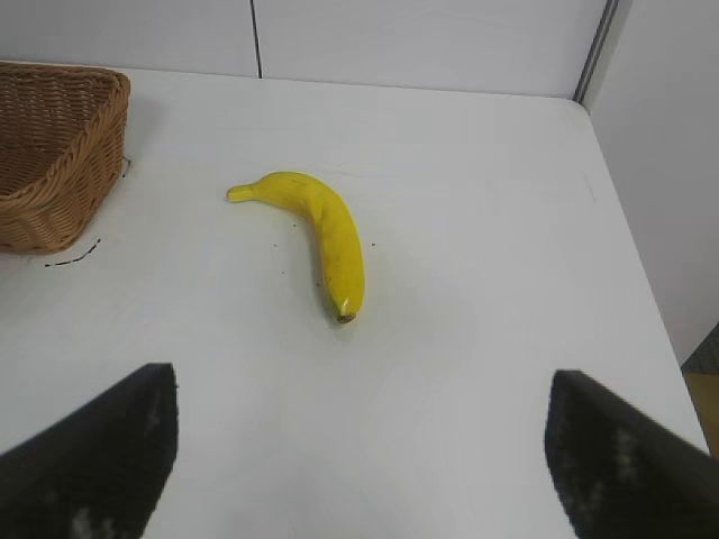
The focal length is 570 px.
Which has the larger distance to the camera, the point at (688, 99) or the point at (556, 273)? point at (688, 99)
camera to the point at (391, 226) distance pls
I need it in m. 0.53
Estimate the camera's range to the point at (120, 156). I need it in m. 0.54
